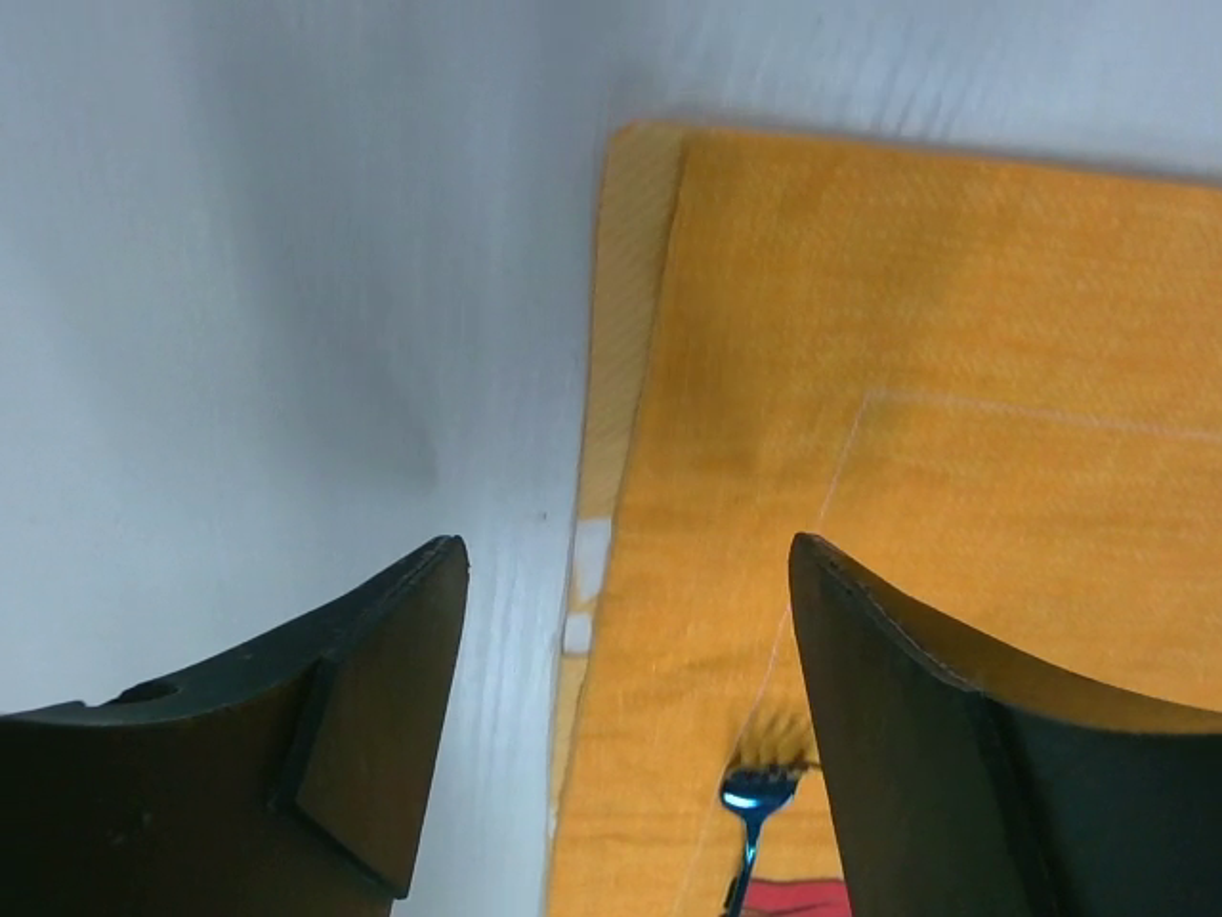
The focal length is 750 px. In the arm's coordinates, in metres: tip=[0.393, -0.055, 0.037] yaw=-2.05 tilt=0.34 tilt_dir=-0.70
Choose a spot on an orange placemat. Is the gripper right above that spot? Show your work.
Orange placemat: at (944, 363)
Going straight down, the gripper lands at: (619, 505)
Error right in the image ≈ 0.064 m
Error up in the image ≈ 0.032 m
Image right, in the arm's axes = (cos(yaw), sin(yaw)) = (cos(-2.05), sin(-2.05)) = (-0.461, -0.887)
Image up, in the arm's axes = (-sin(yaw), cos(yaw)) = (0.887, -0.461)
Move = error right · image right + error up · image up = 0.064 · (-0.461, -0.887) + 0.032 · (0.887, -0.461) = (-0.001, -0.072) m
Target = tip + move = (0.393, -0.055) + (-0.001, -0.072) = (0.392, -0.127) m
Length of the move = √((-0.001)² + (-0.072)²) = 0.072 m
Lined up (within 0.02 m)? 0.072 ≥ 0.02, so no
